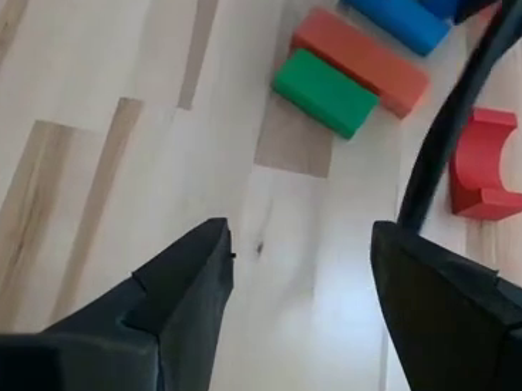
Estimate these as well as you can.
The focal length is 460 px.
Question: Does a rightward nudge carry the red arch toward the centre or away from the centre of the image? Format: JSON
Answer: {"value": "away from the centre"}

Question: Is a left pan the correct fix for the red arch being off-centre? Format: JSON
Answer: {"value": "no"}

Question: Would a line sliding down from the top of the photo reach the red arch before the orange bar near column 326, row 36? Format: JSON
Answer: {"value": "no"}

